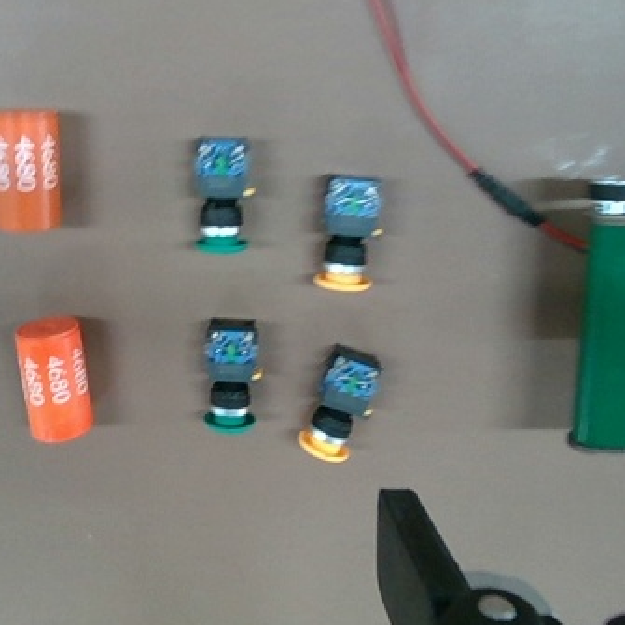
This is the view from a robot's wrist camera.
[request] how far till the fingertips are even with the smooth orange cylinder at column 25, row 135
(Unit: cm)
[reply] 31.9 cm
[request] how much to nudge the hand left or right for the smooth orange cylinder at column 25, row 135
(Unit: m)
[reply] left: 0.114 m
